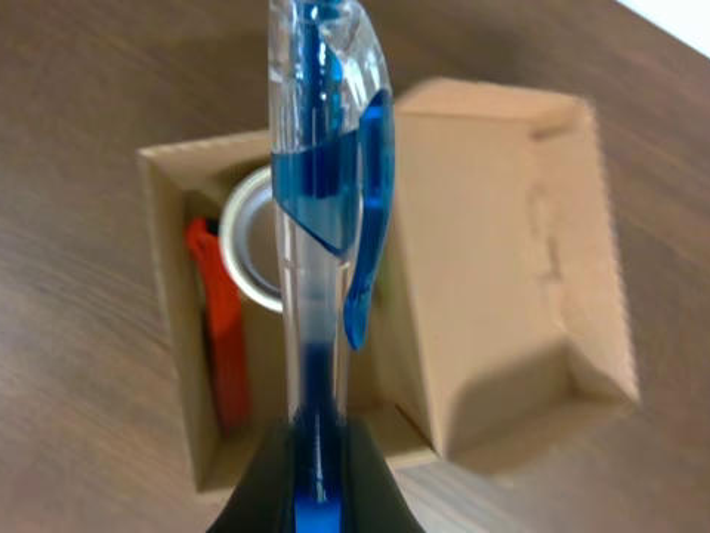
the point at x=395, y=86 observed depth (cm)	37.2
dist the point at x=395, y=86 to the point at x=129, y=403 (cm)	31.2
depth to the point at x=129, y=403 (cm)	34.2
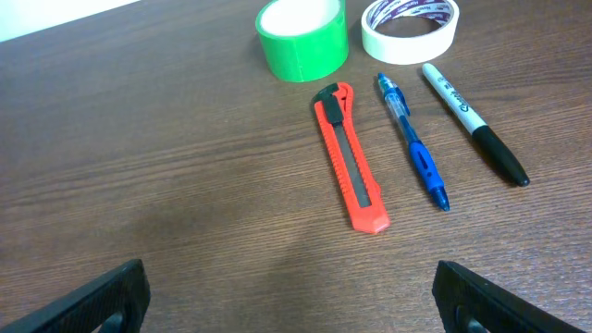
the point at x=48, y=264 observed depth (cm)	24.9
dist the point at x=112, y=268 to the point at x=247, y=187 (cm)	12.3
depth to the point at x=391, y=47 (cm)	28.3
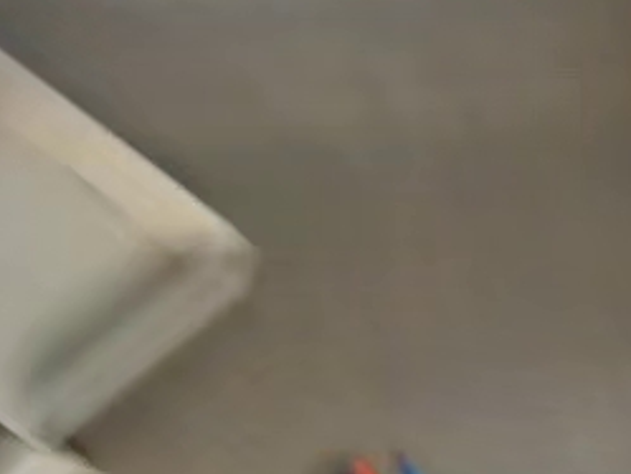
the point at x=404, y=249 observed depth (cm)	50.8
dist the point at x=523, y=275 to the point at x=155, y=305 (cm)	22.2
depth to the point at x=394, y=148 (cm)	53.4
